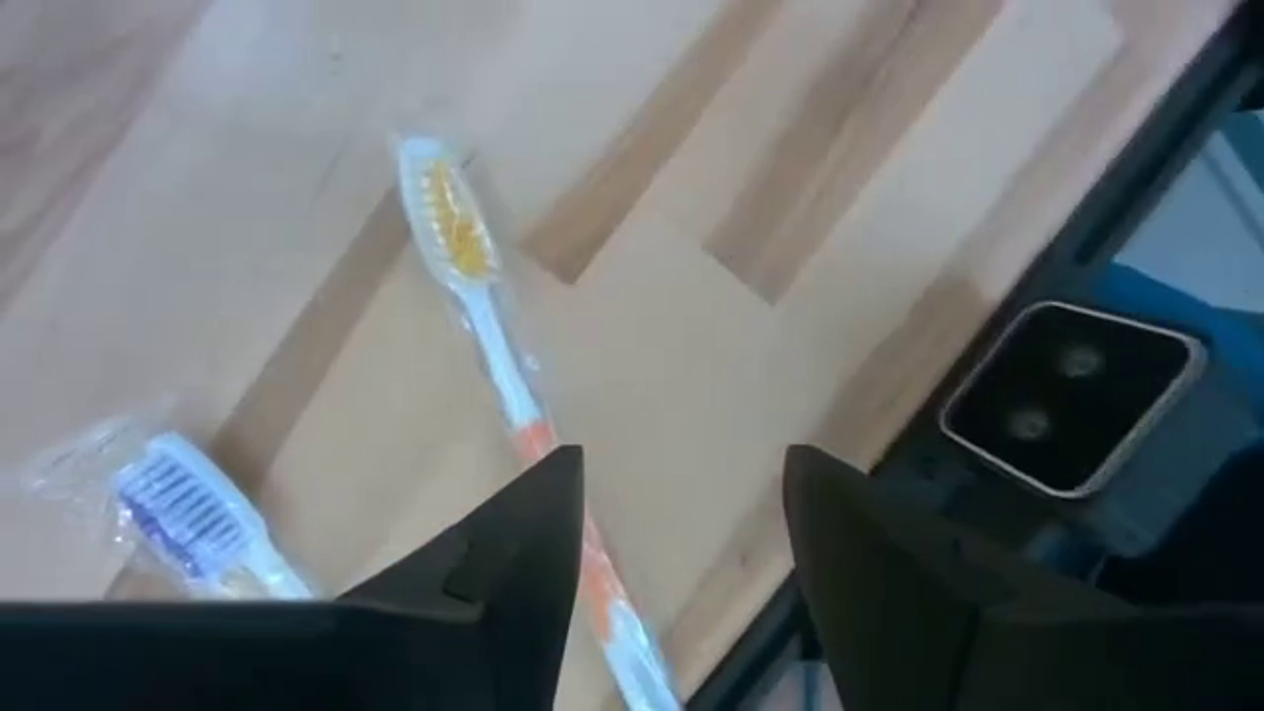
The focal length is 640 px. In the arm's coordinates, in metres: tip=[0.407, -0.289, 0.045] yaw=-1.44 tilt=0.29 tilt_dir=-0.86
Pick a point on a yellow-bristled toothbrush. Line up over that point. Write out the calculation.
Yellow-bristled toothbrush: pixel (441, 206)
Where the gripper would land: (628, 402)
Gap right in the image ≈ -0.041 m
Gap up in the image ≈ 0.047 m
Image right, in the arm's axes = (cos(yaw), sin(yaw)) = (cos(-1.44), sin(-1.44)) = (0.130, -0.991)
Image up, in the arm's axes = (-sin(yaw), cos(yaw)) = (0.991, 0.130)
Move = gap right × image right + gap up × image up = -0.041 × (0.130, -0.991) + 0.047 × (0.991, 0.130) = (0.041, 0.047) m
Target = tip + move = (0.407, -0.289) + (0.041, 0.047) = (0.448, -0.242) m
Distance to move = √(0.041² + 0.047²) = 0.062 m
Lined up already (within 0.02 m)? 0.062 ≥ 0.02, so no
